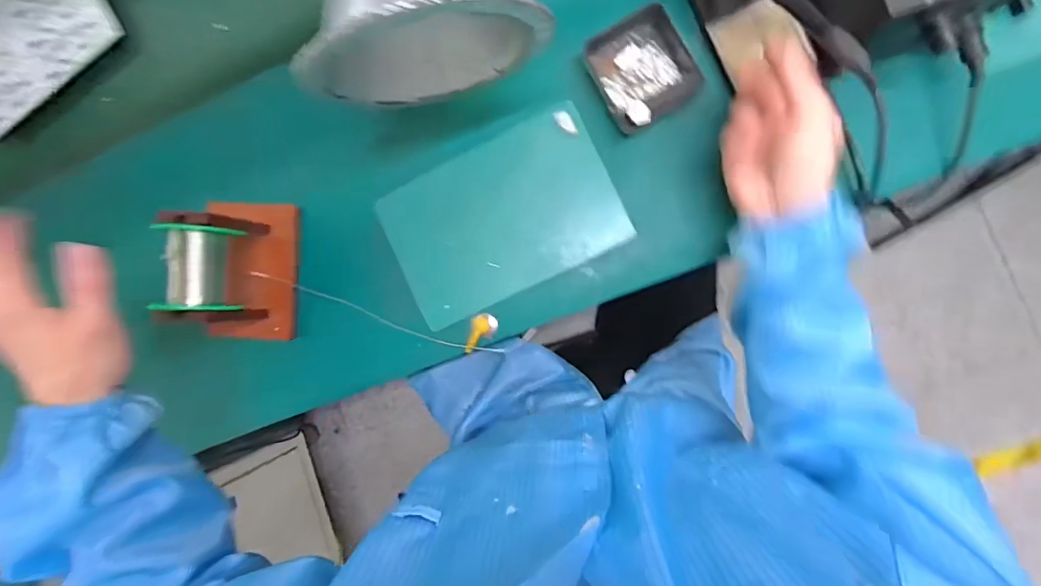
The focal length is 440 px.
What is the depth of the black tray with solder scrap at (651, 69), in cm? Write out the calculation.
Edge pixels: (614, 24), (667, 115)
Actual size ~ 9.6 cm
Size in the image = sqrt((667 - 614)**2 + (115 - 24)**2) = 105 px
Depth = focal length * actual size / size in the image = 440 * 9.6 / 105 = 40.2 cm
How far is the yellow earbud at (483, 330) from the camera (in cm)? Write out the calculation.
Edge pixels: (465, 352), (497, 319)
Actual size ~ 4.6 cm
Size in the image = sqrt((497 - 465)**2 + (352 - 319)**2) = 46 px
Depth = focal length * actual size / size in the image = 440 * 4.6 / 46 = 44.0 cm
